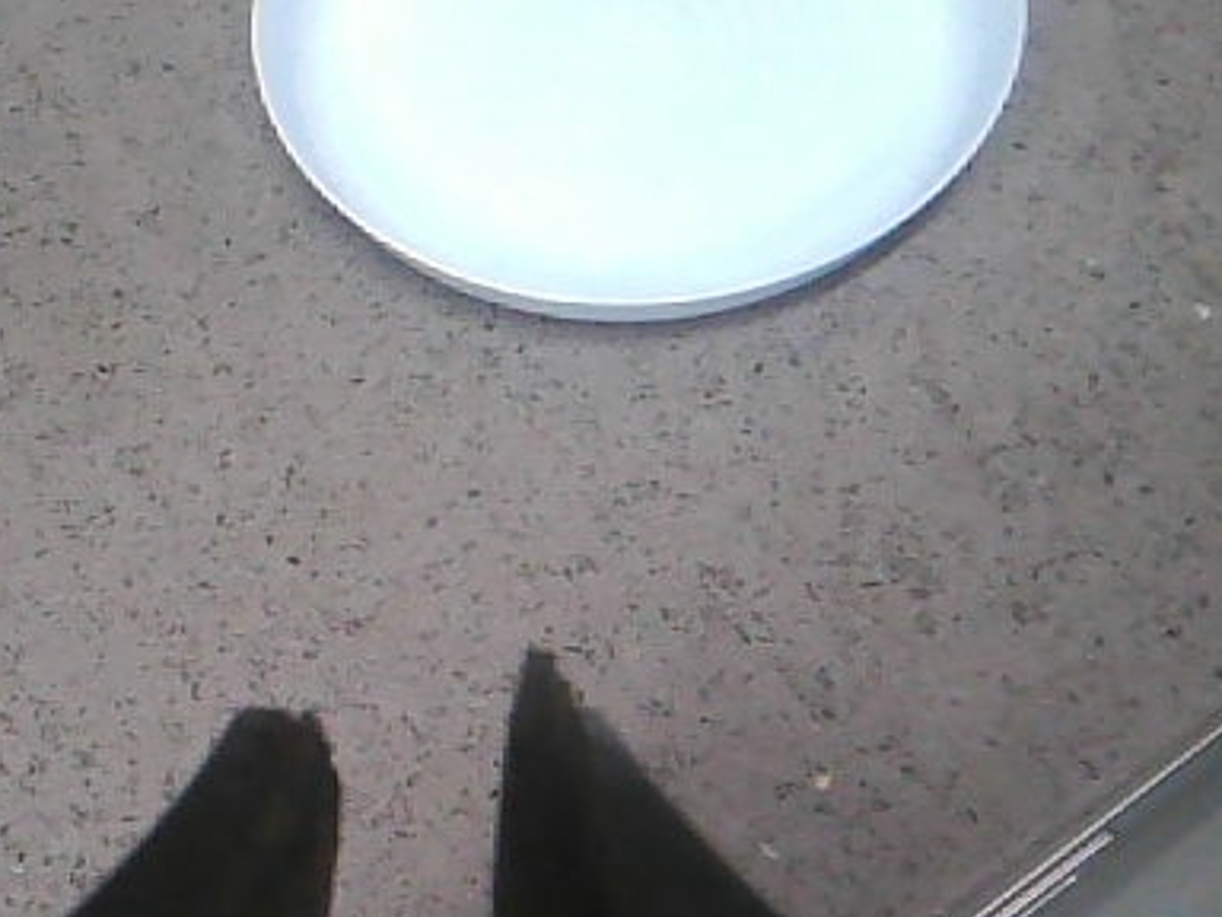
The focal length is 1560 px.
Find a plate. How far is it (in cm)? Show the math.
Position in the image: (625, 39)
Opposite edges: (252, 44), (1019, 44)
Apparent size = 1019 - 252 = 767 px
Actual size ~ 18.2 cm
Distance from the camera = focal length * actual size / apparent size = 1560 * 18.2 / 767 = 37.0 cm
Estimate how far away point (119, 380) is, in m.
0.36
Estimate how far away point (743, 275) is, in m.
0.35
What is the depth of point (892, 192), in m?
0.35
